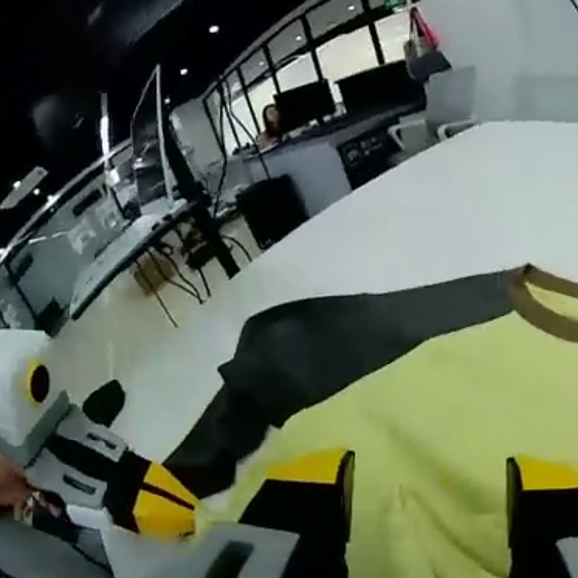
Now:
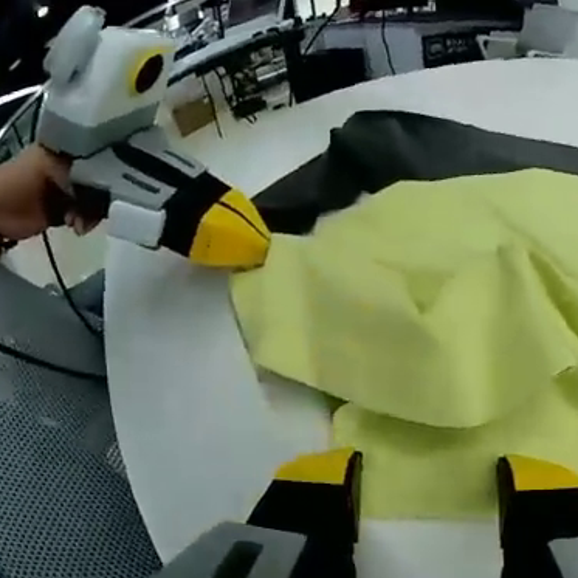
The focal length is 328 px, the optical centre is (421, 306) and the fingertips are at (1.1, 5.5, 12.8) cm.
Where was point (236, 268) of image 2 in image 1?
[179, 534]
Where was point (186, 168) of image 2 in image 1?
[109, 450]
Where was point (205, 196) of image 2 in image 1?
[131, 488]
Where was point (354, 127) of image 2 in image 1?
[244, 349]
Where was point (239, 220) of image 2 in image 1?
[162, 501]
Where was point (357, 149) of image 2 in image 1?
[247, 385]
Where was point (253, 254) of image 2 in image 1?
[185, 525]
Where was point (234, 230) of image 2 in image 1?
[161, 513]
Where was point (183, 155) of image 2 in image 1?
[103, 435]
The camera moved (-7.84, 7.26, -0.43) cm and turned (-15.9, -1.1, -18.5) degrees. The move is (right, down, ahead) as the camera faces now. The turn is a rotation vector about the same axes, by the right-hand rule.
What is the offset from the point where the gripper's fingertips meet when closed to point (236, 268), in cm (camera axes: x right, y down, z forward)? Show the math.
In image 1: (179, 534)
Lens distortion: too large to triangulate
Depth by eye ≈ 16.1 cm
Right of the camera ≈ -10.4 cm
Down from the camera ≈ -2.1 cm
Offset = (right, down, depth) − fingertips = (-10.4, -2.1, 16.1) − (1.1, 5.5, 12.8) = (-11.5, -7.6, 3.3) cm
Would the fingertips close on that exact spot? no
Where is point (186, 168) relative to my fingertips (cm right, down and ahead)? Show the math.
In image 1: (109, 450)
Lens distortion: too large to triangulate
Depth by eye ≈ 14.1 cm
Right of the camera ≈ -13.6 cm
Down from the camera ≈ -8.0 cm
Offset = (right, down, depth) − fingertips = (-13.6, -8.0, 14.1) − (1.1, 5.5, 12.8) = (-14.7, -13.5, 1.3) cm
Would the fingertips close on that exact spot? no
